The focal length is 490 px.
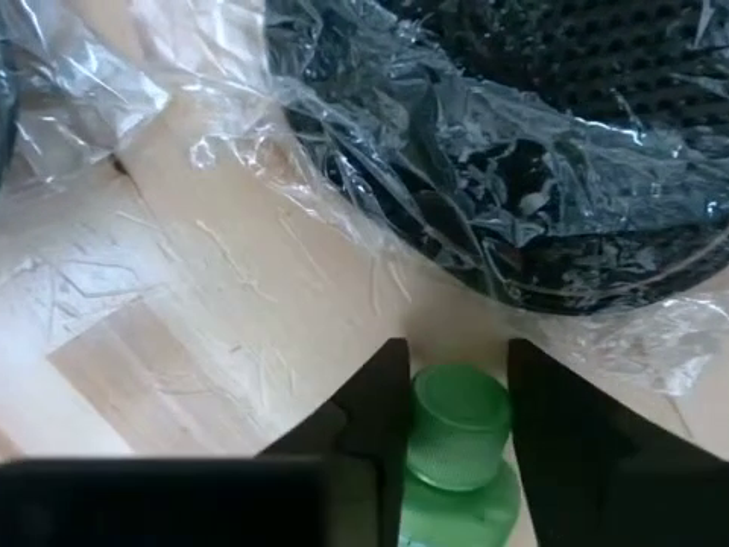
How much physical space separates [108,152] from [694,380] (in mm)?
129

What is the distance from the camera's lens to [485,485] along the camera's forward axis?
0.09 metres

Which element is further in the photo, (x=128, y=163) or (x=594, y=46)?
(x=128, y=163)

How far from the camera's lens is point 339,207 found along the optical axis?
9.8 centimetres

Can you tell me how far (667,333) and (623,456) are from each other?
0.157 feet

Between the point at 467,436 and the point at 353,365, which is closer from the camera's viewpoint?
the point at 467,436

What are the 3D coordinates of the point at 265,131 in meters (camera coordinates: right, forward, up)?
(-0.018, 0.095, 0.027)

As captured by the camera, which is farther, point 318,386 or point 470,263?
point 318,386

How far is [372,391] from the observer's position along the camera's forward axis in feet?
0.26

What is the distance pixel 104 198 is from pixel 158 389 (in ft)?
0.16

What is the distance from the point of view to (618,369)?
0.321 feet

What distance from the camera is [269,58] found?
8.9 cm

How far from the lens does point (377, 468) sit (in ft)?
0.20

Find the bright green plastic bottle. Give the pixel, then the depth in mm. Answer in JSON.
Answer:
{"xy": [454, 447], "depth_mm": 88}

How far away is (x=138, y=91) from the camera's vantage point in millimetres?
99

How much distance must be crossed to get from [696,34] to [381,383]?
0.239 ft

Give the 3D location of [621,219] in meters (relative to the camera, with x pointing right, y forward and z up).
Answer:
(0.046, 0.083, 0.010)

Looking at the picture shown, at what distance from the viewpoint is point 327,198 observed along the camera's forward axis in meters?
0.10
